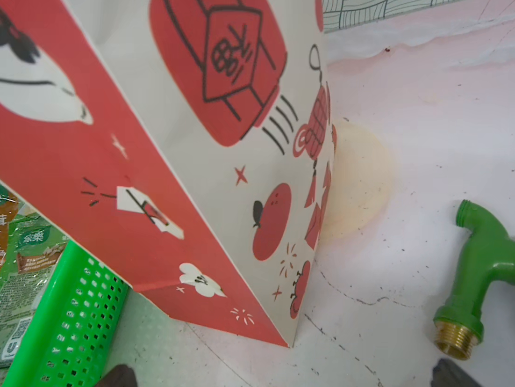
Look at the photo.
To move the packet at 38,242 toward the middle of the image, do I slide it right or left?
right
Which direction, left or right, would a camera pan that heads away from the packet at 38,242?
right
Panning which way, left or right, would be sensible if you want the bag at 113,57 centred in the shot?
left
